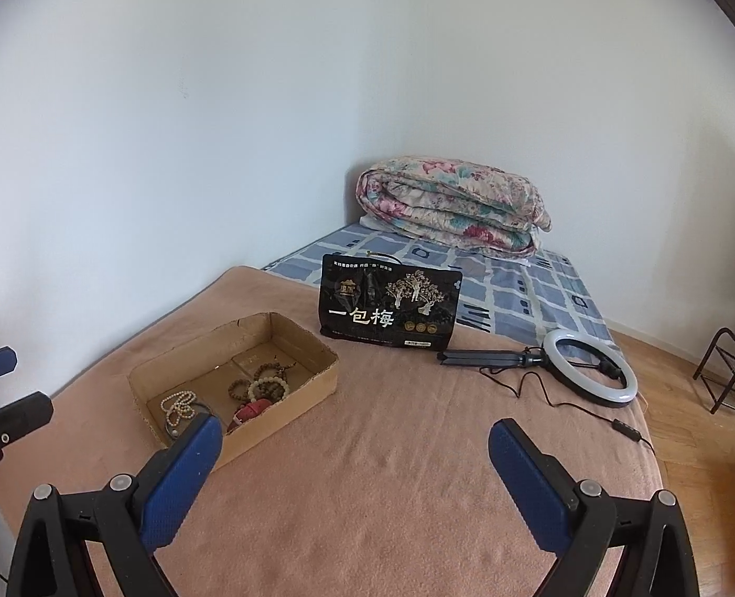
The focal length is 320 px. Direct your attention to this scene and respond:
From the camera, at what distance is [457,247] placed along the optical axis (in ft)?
3.914

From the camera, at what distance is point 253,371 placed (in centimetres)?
45.2

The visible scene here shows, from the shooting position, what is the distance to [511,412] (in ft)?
1.460

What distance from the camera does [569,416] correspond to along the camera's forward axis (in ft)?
1.432

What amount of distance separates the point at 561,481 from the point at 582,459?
1.432 feet

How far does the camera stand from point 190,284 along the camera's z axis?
0.624 metres

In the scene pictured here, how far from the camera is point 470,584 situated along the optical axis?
213 millimetres

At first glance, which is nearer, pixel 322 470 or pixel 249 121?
pixel 322 470

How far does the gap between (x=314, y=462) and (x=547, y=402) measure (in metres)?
0.393

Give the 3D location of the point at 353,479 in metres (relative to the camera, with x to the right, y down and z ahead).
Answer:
(-0.015, 0.205, 0.325)

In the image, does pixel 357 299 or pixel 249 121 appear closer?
pixel 357 299

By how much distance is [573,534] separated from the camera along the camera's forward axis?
0.049 metres

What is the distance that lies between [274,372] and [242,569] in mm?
291

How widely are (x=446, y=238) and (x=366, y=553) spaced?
3.606 ft

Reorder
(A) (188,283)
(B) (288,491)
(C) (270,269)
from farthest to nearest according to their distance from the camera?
(C) (270,269) → (A) (188,283) → (B) (288,491)

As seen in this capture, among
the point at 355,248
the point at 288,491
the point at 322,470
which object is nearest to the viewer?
the point at 288,491

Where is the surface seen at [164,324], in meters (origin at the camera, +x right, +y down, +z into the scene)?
(-0.389, 0.045, 0.531)

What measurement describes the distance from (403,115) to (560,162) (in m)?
0.810

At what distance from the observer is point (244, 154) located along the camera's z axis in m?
0.662

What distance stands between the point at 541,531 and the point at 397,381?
0.432 metres

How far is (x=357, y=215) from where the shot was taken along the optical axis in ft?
4.552

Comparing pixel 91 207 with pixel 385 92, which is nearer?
pixel 91 207

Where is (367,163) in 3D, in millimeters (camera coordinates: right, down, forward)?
(6, -595, 1330)
